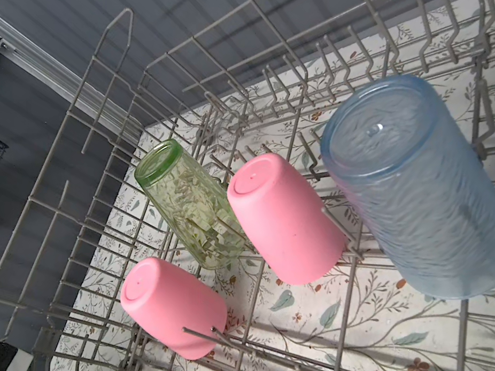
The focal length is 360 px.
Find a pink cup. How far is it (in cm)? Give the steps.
Pixel: (297, 239)
Edges: (244, 165), (325, 273)
Size in pixels = √((325 - 244)² + (273 - 165)²) = 135 px
Physical size ≈ 12.0 cm
Distance = focal length · physical size / size in pixels = 360 · 12.0 / 135 = 32.0 cm
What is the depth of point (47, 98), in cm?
86.3
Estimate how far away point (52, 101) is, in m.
0.868
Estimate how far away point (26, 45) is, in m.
0.805
